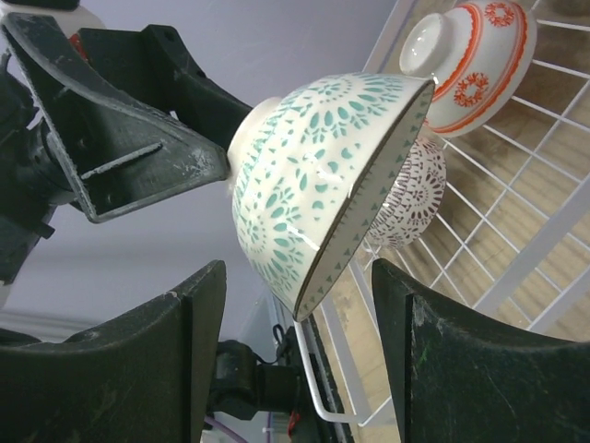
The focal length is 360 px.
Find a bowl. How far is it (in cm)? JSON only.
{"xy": [316, 156], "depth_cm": 11.7}
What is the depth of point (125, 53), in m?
0.211
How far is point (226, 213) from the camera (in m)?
0.683
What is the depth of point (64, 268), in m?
0.666
